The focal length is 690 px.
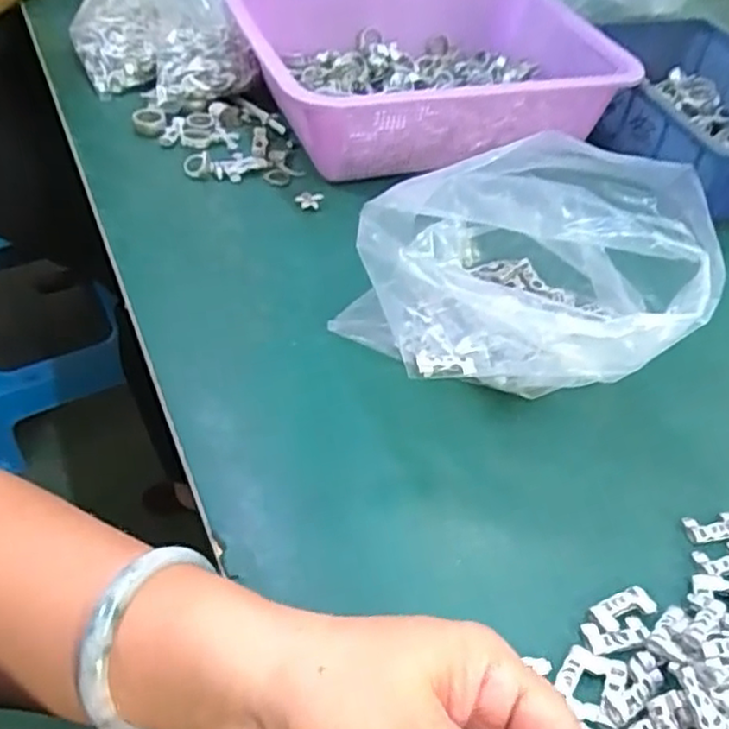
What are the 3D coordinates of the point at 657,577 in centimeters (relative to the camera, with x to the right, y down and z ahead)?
(14.5, 10.5, 32.4)

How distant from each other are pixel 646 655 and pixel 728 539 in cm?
8.8

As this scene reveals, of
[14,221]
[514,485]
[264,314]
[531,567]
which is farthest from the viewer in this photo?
[14,221]

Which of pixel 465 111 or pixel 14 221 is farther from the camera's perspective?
pixel 14 221

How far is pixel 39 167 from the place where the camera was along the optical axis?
0.837 metres

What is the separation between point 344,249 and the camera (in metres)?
0.487

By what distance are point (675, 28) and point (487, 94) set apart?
0.315 meters

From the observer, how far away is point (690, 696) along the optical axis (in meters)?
0.263

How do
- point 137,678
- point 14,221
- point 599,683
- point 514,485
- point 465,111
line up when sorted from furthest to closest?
point 14,221, point 465,111, point 514,485, point 599,683, point 137,678

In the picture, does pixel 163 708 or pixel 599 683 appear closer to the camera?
pixel 163 708

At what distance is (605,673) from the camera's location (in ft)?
0.937

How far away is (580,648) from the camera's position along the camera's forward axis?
0.293 meters

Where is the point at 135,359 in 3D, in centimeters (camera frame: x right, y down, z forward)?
(-31.7, -0.4, 97.7)

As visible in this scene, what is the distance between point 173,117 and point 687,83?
0.475m

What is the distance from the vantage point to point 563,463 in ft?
1.245

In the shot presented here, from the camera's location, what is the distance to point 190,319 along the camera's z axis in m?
0.438

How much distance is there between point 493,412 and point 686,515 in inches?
4.73

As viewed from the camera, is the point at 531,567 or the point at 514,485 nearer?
the point at 531,567

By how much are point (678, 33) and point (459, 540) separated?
61.2 cm

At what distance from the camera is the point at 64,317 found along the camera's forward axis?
1.222 m

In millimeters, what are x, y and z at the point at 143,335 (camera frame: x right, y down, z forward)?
(-134, -17, 430)

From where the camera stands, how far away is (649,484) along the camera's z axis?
36.9cm

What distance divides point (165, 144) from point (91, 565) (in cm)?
41.0
